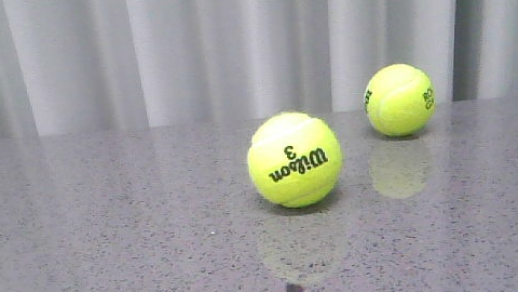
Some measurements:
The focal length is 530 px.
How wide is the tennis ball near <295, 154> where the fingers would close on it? About 2.6 inches.
